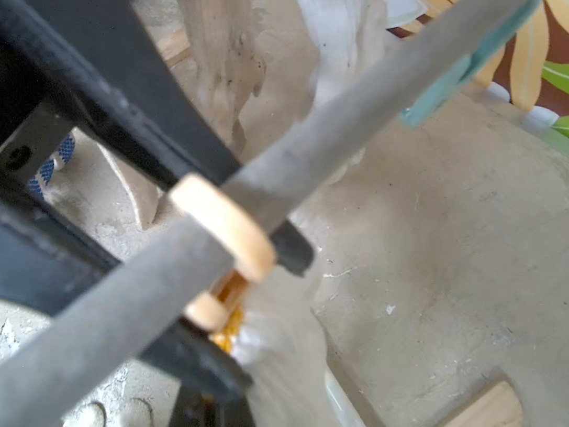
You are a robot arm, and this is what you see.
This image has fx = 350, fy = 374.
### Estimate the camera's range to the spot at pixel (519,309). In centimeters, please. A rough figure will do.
35 cm.

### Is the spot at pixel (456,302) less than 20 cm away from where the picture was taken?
Nope.

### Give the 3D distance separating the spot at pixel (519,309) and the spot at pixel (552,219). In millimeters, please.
89 mm.

